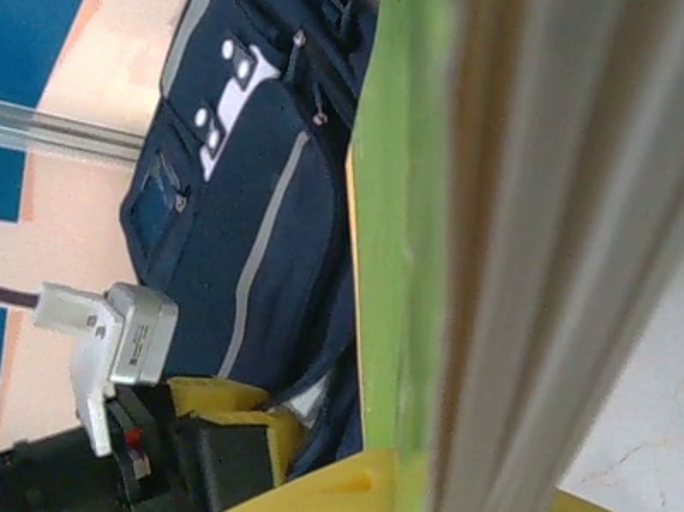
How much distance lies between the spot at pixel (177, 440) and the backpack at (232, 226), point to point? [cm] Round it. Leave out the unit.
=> 18
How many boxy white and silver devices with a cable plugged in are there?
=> Just one
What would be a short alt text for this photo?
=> A navy bag lies next to a bright green surface, with black and yellow equipment nearby.
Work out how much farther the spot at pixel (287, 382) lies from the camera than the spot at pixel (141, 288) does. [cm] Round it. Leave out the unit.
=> 7
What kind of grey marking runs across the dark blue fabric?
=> Stripe
